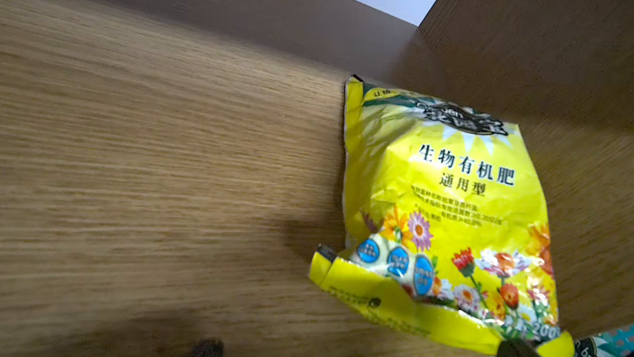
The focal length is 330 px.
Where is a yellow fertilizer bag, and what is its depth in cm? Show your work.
Location: (444, 269)
Edges: (424, 336), (476, 112)
Size in pixels = √((476 - 424)² + (336 - 112)²) = 230 px
Physical size ≈ 9.0 cm
Depth = focal length · physical size / size in pixels = 330 · 9.0 / 230 = 12.9 cm
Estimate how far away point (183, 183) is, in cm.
11.8
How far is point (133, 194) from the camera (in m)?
0.109
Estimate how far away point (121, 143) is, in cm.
11.6
